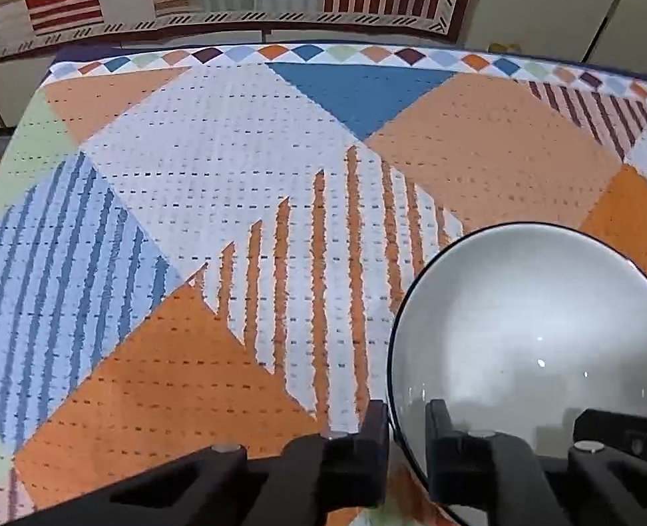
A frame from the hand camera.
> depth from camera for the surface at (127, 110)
285 millimeters
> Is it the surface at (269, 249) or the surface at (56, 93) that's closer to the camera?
the surface at (269, 249)
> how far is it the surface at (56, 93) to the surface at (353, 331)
265 millimeters
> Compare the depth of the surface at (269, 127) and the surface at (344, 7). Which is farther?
the surface at (344, 7)
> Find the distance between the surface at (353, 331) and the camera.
215 millimeters
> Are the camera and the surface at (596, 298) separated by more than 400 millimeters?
no
